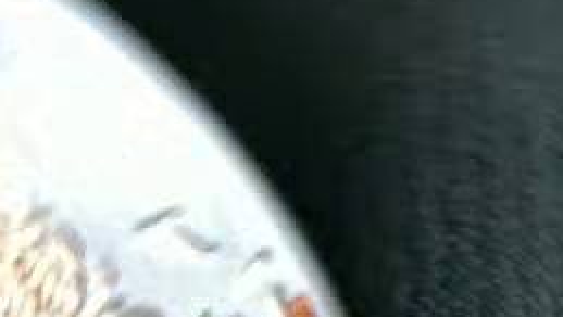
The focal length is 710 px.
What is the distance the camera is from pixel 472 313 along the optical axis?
9.4 cm

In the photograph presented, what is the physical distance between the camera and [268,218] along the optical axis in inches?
3.88

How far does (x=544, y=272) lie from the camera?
90 mm

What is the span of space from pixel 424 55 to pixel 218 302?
0.04m

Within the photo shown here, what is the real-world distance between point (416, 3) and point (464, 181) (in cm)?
2.4

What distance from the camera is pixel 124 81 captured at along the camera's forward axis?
0.330 feet

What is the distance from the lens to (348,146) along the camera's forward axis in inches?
3.74

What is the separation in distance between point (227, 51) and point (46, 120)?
27 mm

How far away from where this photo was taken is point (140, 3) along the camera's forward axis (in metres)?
0.10

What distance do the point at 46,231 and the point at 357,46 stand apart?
0.05 meters

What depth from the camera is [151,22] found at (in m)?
0.10

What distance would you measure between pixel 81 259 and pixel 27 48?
0.098 ft

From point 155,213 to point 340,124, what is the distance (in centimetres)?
2.9

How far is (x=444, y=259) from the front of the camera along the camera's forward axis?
94 millimetres

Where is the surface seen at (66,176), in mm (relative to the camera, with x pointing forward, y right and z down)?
(105, -29, 3)

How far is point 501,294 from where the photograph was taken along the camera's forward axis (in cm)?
9.2

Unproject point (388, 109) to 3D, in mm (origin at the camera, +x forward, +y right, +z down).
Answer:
(92, 14, -6)

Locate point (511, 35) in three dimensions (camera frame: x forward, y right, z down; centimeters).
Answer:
(8.4, 2.8, -1.5)
